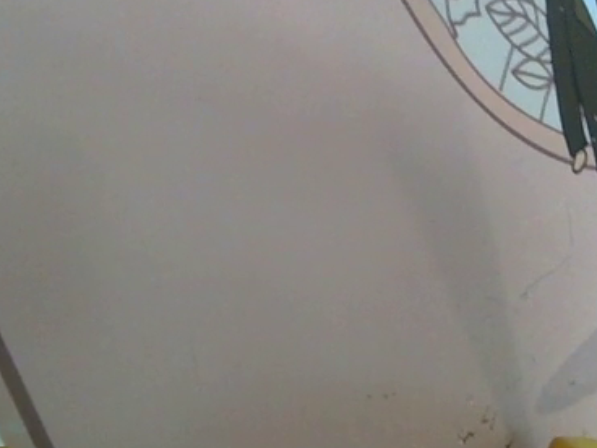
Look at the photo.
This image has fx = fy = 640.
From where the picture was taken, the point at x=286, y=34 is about eight centimetres away.
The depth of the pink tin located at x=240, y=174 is seven centimetres.
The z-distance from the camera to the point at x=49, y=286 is six centimetres.
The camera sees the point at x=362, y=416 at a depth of eight centimetres.
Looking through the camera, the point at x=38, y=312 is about six centimetres away.
